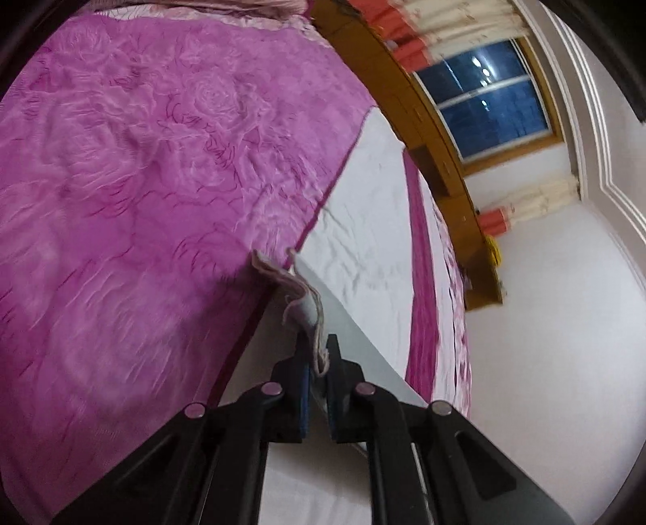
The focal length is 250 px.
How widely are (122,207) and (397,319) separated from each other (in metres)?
0.351

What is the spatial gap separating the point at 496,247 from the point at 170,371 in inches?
95.71

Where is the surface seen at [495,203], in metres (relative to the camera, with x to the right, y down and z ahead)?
(2.122, -0.838, 2.237)

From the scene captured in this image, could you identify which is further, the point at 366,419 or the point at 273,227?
the point at 273,227

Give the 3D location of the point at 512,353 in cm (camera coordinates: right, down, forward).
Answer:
(156.7, 61.8, 140.5)

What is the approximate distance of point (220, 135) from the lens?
17.6 centimetres

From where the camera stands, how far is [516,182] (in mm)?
1965

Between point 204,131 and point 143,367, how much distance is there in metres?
0.175

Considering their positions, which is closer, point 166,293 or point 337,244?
point 166,293

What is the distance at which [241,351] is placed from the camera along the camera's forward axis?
0.141 m

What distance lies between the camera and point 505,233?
2.166 m

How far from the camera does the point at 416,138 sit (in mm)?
1784

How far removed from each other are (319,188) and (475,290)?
7.298 ft

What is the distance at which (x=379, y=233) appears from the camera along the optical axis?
0.387 metres

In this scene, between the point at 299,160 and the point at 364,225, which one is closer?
the point at 299,160

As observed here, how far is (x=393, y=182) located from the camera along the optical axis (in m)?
0.599

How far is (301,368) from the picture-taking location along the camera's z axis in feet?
0.294

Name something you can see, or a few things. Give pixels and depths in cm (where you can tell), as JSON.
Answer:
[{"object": "pants", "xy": [300, 295]}, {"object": "wooden cabinet", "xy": [444, 161], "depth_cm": 185.7}]
